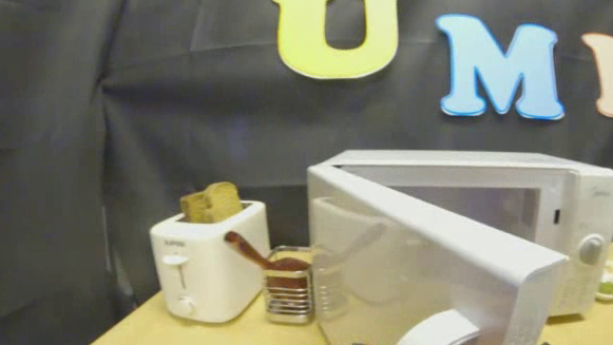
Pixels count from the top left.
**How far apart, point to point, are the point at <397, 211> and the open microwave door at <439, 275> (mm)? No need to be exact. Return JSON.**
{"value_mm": 61}

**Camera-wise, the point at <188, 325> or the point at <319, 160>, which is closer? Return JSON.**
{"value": "point at <188, 325>"}

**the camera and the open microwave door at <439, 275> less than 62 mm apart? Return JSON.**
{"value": false}

